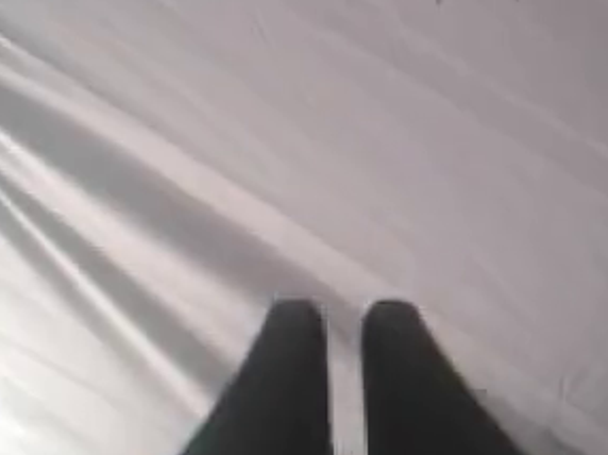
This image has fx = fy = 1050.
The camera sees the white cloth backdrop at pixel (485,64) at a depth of 36.9 inches.
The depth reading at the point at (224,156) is 47.9 inches.
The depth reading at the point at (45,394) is 66.4 inches.
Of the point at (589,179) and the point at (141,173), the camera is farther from the point at (141,173).
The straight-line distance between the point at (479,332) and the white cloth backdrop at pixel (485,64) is 11.7 inches.
